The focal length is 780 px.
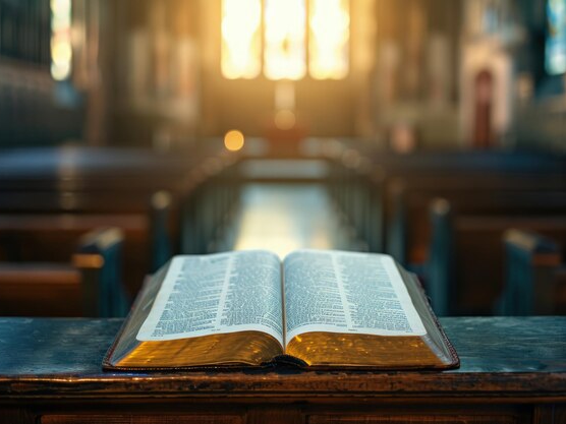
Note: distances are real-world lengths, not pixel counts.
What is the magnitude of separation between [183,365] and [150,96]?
13.6 m

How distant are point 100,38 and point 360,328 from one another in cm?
1275

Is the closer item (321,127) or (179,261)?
(179,261)

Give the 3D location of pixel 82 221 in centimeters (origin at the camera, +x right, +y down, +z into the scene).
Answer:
(-79, 4, 310)

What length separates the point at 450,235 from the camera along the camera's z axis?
9.61 ft

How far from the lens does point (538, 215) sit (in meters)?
3.55

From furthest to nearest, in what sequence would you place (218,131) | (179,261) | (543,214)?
(218,131), (543,214), (179,261)

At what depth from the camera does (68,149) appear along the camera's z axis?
385 inches

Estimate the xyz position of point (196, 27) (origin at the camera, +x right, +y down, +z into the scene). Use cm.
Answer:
(-166, -355, 1503)

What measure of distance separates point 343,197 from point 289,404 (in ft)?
22.8

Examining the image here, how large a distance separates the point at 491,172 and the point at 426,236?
205 cm

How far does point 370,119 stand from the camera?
1485 centimetres

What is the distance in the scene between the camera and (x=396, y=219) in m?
3.95

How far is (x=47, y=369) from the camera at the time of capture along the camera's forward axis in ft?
3.12

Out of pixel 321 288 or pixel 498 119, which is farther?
pixel 498 119

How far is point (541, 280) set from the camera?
2.13 metres

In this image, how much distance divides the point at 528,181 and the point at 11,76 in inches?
239

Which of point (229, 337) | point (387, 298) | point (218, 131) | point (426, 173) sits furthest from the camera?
point (218, 131)

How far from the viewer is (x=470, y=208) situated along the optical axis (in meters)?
3.54

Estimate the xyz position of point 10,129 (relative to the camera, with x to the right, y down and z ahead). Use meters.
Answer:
(-3.03, -0.92, 8.70)

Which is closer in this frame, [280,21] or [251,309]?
[251,309]

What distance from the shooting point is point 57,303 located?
2.13 m

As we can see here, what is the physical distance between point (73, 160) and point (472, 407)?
21.5 feet
